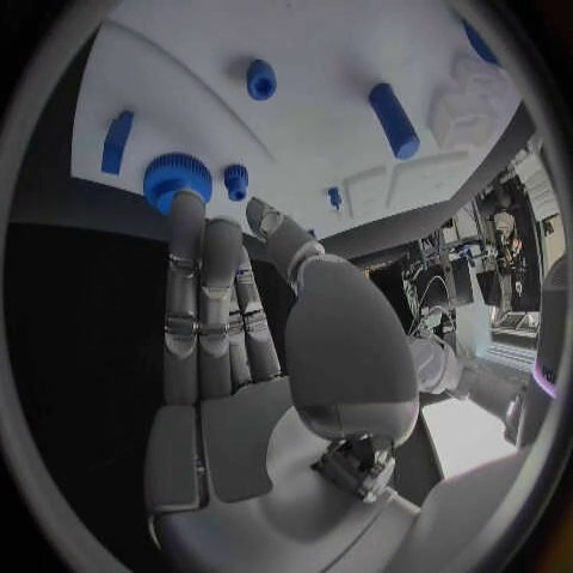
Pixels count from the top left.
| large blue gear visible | Yep. |
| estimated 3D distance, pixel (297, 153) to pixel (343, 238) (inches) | 12.0 |
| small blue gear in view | Yep. |
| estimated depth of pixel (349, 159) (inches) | 5.0 |
